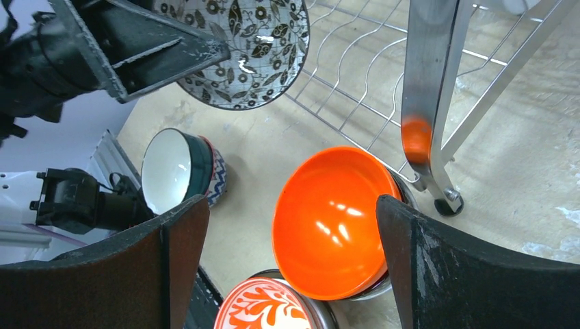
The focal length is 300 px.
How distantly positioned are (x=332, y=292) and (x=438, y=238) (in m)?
0.126

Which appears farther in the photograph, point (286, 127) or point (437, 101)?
point (286, 127)

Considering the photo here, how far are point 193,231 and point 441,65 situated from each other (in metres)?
0.120

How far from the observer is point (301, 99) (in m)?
0.404

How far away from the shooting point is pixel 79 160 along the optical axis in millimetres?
718

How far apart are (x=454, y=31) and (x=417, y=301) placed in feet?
0.311

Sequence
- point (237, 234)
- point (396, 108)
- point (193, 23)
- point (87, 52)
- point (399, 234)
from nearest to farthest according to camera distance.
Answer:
point (399, 234), point (87, 52), point (193, 23), point (396, 108), point (237, 234)

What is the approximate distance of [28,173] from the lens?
41.0 centimetres

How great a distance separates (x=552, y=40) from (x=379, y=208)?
0.835ft

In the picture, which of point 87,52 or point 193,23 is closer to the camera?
point 87,52

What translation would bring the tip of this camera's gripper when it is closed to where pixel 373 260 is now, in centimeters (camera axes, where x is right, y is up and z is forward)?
(5.4, -4.6, 4.9)

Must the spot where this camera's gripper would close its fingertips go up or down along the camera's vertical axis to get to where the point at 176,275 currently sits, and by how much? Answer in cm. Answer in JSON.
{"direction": "down", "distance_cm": 2.3}

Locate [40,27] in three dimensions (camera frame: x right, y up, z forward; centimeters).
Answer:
(-19.6, 10.9, 22.6)

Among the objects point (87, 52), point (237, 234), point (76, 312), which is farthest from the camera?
point (237, 234)

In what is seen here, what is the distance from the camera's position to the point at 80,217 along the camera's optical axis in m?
0.434

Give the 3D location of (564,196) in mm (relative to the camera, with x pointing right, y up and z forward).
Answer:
(206, -21, 225)

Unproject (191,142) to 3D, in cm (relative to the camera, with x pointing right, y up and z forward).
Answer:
(-12.9, 3.4, 36.6)

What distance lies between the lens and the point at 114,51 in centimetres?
20.5

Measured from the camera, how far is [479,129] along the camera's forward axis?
0.887ft

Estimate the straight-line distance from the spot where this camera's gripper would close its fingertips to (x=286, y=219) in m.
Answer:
0.113

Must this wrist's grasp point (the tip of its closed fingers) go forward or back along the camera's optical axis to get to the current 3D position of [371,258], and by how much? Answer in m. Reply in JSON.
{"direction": "forward", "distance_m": 0.055}

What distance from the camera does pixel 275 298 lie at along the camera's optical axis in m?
0.280

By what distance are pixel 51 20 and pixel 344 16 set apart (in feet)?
1.065

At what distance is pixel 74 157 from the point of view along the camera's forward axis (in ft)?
2.321

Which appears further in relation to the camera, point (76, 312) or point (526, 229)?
point (526, 229)

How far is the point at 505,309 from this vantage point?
60 millimetres

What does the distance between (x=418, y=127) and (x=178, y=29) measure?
168 mm
